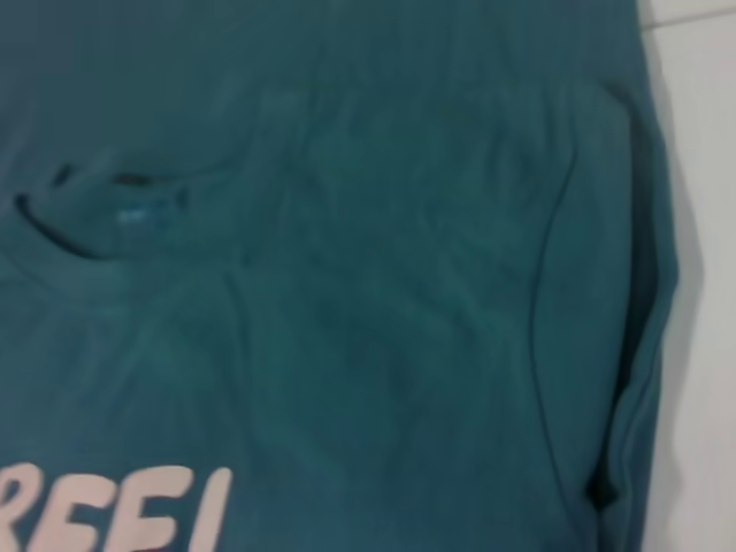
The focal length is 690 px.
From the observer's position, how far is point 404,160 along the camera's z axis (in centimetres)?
32.9

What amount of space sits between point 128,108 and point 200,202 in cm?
10.8

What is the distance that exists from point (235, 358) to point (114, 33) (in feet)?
0.93

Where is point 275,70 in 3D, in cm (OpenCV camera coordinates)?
(-5.7, -11.7, 39.5)

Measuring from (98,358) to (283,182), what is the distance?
0.415 ft

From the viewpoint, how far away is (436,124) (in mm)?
332

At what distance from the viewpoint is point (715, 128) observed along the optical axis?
0.909ft

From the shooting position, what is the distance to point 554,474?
0.792 ft

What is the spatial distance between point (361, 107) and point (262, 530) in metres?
0.21

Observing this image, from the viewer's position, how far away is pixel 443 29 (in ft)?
1.18

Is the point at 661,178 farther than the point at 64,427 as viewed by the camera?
No

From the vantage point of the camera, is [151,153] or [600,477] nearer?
[600,477]

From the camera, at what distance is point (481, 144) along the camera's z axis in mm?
316

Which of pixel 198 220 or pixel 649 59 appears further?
pixel 198 220

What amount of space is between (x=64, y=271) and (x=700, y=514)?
328 millimetres

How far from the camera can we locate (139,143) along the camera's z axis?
1.356ft

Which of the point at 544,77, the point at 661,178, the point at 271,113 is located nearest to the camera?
the point at 661,178

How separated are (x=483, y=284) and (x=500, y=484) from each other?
79 millimetres

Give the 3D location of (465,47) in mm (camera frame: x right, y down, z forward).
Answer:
(44, -114, 347)

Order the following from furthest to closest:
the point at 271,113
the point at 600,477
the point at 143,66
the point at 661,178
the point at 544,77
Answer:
the point at 143,66 → the point at 271,113 → the point at 544,77 → the point at 661,178 → the point at 600,477

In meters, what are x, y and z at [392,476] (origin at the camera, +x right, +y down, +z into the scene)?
(0.006, 0.075, 0.262)

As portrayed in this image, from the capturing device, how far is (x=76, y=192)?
414 mm

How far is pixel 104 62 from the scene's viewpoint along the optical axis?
466mm
